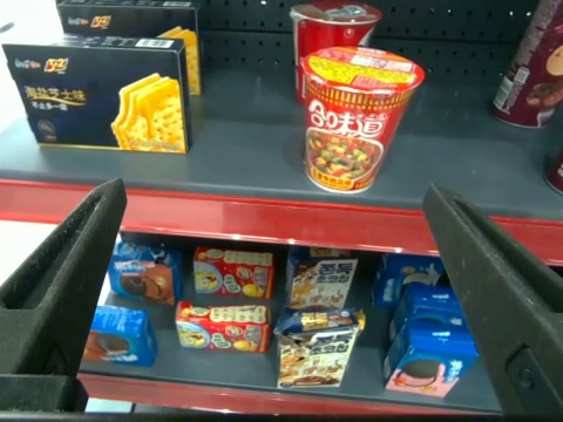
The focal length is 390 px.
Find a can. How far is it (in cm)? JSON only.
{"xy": [363, 81], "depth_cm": 27.8}
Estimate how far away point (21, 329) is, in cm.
7.5
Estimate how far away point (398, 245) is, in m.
0.341
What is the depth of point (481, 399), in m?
0.586
